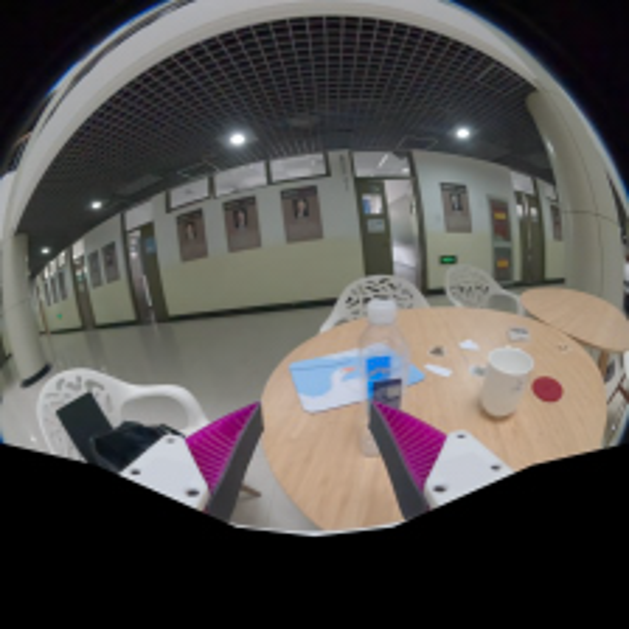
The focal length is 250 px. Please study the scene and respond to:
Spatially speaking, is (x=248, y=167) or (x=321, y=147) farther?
(x=248, y=167)

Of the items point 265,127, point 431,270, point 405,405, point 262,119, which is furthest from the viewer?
point 431,270

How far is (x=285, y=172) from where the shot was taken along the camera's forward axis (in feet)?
11.74

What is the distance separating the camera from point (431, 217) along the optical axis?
3.78m

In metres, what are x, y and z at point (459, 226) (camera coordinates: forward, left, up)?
(3.781, -2.678, 1.626)

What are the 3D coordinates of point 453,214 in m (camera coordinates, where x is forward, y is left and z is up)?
(3.726, -2.546, 1.815)

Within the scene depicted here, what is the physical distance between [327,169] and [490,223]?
3.34 m

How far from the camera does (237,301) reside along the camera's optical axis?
13.904 ft

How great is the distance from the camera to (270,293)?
418.8cm

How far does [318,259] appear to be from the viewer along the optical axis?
401.1 centimetres

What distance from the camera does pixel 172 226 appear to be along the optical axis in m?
3.78

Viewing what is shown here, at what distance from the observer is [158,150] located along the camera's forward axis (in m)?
1.90

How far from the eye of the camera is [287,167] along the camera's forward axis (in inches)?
139.68

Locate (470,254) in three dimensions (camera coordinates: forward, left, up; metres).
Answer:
(3.932, -2.984, 1.141)

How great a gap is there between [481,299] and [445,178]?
10.655 feet

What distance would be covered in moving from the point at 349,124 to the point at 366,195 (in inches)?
58.04

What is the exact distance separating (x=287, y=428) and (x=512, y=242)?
18.780 ft

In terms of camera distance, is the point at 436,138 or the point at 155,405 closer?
the point at 155,405

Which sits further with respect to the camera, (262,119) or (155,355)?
(155,355)

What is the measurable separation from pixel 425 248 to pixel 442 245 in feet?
1.21

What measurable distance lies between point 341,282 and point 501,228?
142.86 inches

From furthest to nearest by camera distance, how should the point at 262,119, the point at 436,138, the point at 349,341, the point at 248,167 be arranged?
the point at 248,167 > the point at 436,138 > the point at 262,119 > the point at 349,341

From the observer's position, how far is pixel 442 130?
229.7 cm
